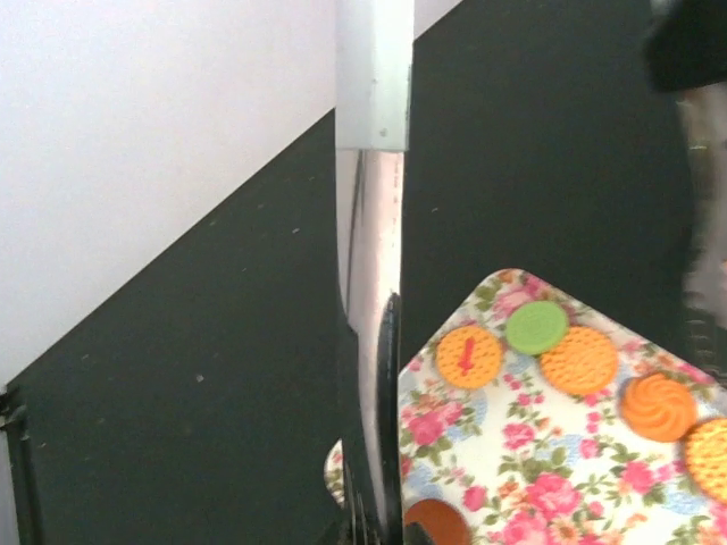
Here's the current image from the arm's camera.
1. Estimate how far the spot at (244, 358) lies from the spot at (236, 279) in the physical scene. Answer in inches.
3.8 inches.
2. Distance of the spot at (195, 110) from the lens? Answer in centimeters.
54.1 centimeters.
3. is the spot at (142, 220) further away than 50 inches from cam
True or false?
False.
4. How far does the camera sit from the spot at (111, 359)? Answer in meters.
0.527 meters.
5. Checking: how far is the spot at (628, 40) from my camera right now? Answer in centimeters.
47.7 centimeters.
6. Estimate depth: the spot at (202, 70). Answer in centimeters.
52.2 centimeters.
